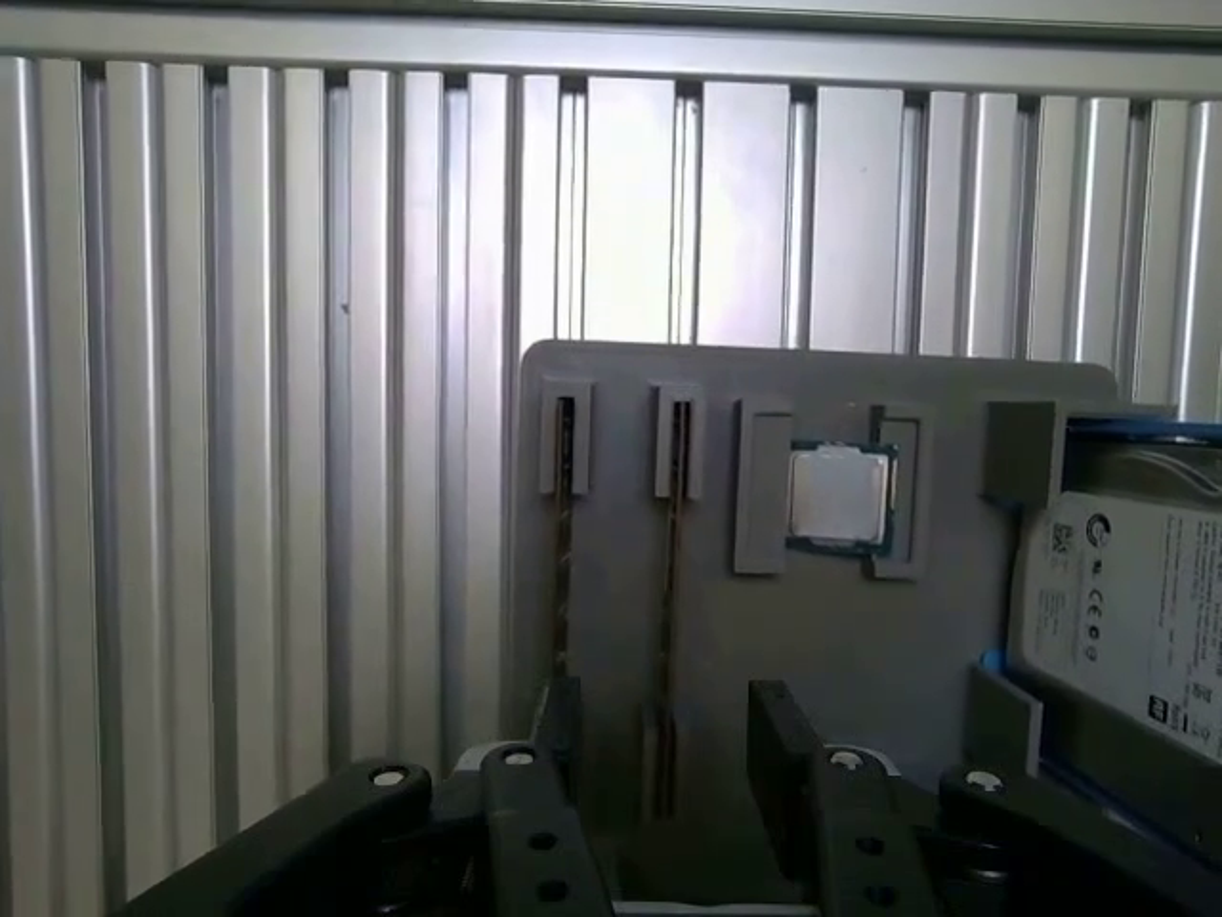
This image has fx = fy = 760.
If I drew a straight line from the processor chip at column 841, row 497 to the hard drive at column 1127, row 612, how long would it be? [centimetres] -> 8.4 cm
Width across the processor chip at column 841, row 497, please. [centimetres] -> 3.2 cm
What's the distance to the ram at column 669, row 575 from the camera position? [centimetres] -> 25.6 cm
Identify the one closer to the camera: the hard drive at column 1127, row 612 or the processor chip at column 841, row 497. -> The hard drive
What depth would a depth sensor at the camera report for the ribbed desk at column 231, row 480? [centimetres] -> 25.9 cm
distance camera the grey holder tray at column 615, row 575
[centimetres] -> 25.6 cm
